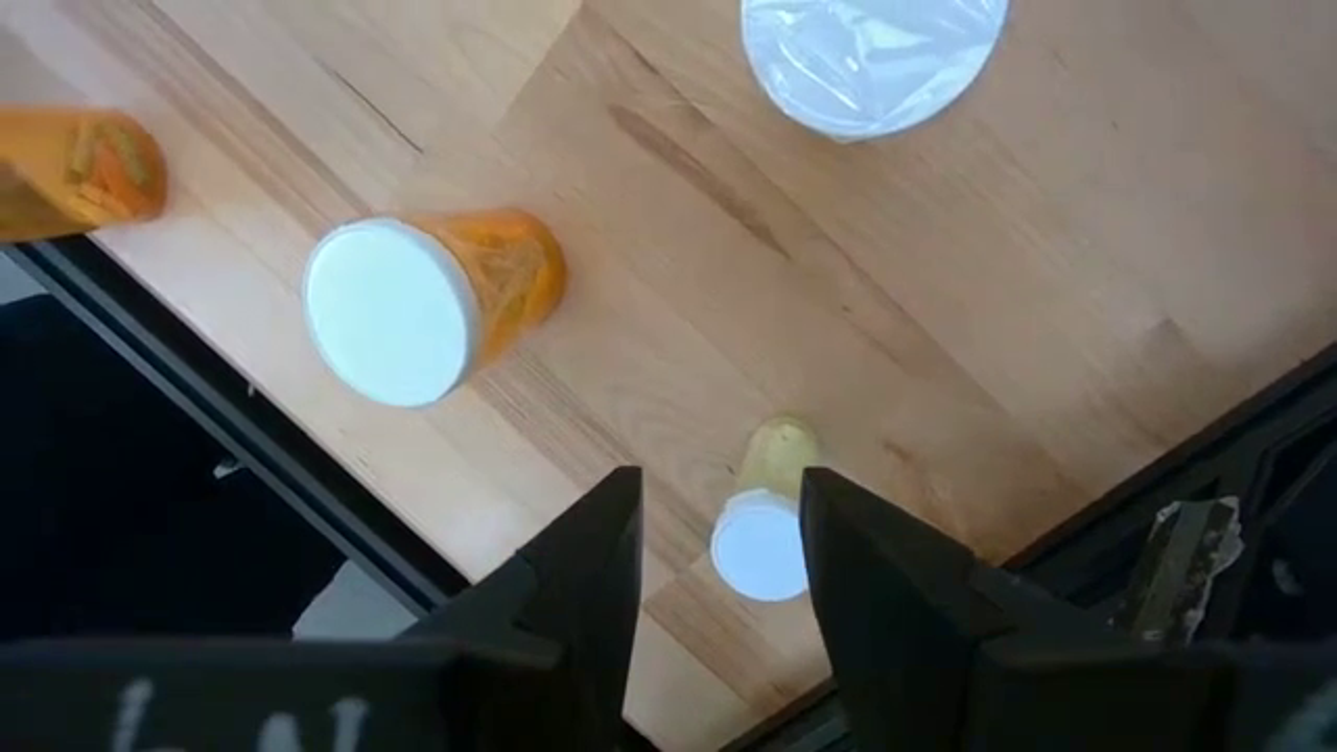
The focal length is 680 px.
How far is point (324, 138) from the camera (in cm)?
21.5
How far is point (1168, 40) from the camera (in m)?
0.159
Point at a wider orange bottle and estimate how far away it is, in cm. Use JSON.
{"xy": [80, 157], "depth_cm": 20.7}
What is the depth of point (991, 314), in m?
0.188
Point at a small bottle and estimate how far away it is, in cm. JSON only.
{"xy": [755, 542], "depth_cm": 15.6}
